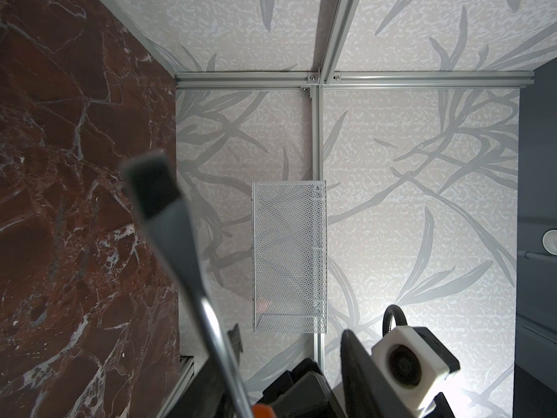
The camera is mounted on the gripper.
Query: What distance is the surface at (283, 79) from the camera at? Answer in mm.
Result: 630 mm
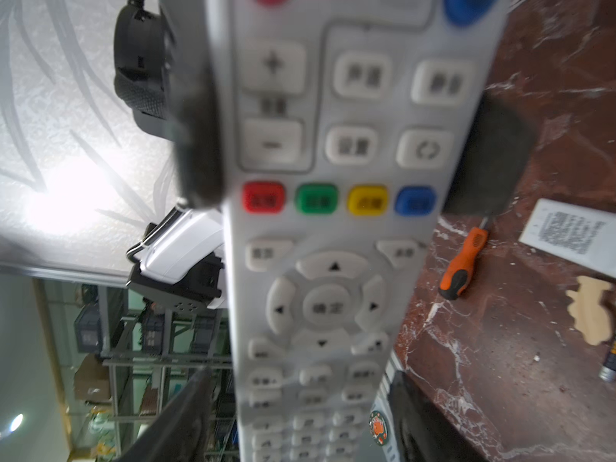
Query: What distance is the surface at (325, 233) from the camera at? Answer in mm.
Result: 56 mm
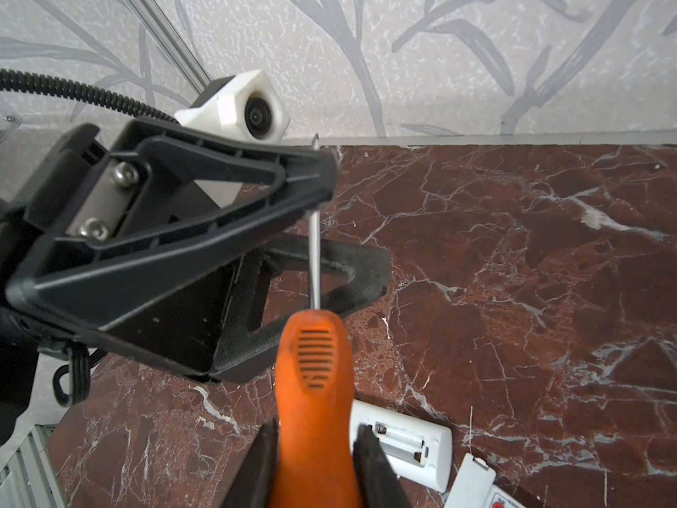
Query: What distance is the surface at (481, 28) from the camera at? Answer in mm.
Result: 395 mm
